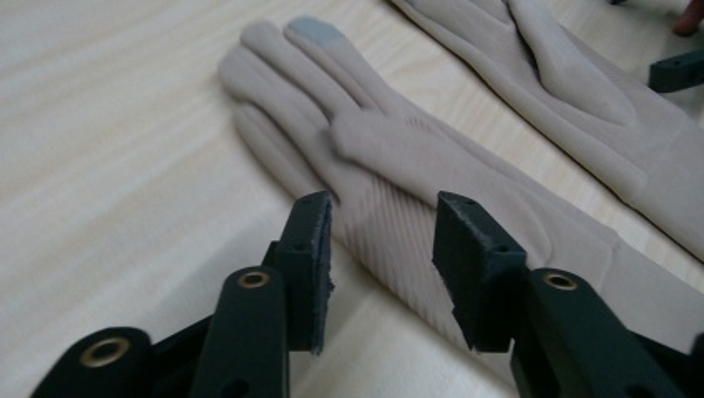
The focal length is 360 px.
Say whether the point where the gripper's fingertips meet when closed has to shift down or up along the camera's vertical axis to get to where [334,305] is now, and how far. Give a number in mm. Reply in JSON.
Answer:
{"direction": "down", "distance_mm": 33}

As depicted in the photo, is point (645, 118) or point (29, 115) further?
point (645, 118)

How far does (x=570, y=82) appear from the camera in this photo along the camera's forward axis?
0.195m

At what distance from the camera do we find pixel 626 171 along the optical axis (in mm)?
184

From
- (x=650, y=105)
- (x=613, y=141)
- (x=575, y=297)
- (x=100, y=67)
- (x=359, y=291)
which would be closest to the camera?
(x=575, y=297)

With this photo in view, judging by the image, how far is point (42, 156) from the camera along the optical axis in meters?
0.136

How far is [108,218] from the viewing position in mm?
130

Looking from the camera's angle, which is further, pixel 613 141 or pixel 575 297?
pixel 613 141

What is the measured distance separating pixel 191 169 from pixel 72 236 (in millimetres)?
46

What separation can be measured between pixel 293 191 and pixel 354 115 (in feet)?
0.138

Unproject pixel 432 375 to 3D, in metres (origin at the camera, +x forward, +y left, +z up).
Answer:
(0.128, -0.029, -0.064)

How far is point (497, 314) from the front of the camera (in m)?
0.075

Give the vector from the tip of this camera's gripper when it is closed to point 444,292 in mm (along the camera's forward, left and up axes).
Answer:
(11, -22, -26)

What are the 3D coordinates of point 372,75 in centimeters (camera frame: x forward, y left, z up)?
(17.7, -1.1, 6.1)

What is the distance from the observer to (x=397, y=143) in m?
0.150

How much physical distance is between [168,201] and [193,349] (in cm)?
8.8

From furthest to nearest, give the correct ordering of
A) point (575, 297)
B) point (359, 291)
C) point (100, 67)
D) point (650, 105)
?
point (650, 105)
point (100, 67)
point (359, 291)
point (575, 297)

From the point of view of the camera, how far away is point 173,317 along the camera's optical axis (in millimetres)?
120

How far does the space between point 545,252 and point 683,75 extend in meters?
0.161

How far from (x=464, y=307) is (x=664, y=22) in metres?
0.341

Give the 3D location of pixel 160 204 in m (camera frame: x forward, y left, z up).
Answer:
(0.136, 0.072, -0.002)

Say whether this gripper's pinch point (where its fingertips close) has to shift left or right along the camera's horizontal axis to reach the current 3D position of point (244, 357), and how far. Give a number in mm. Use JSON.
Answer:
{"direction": "left", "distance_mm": 26}

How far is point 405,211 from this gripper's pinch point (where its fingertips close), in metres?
0.029

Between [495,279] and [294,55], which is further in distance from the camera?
[294,55]

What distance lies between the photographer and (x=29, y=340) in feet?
0.359

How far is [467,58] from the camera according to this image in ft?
0.675

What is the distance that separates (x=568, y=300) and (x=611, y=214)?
0.488ft
